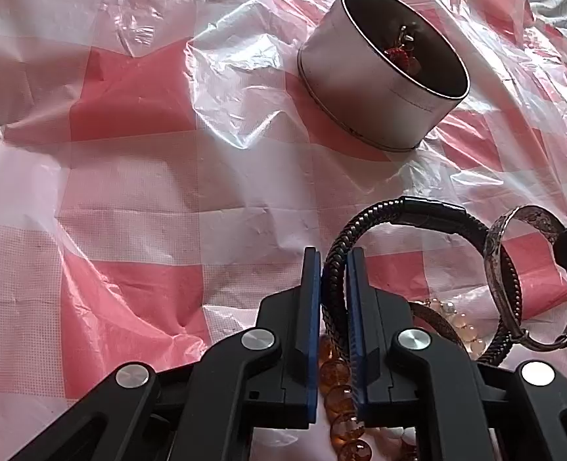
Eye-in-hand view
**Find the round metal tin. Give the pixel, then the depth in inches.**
(383,73), 7.2 inches

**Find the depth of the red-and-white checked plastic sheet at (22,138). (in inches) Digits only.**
5.7

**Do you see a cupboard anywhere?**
no

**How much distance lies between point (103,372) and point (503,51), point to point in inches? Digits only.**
19.2

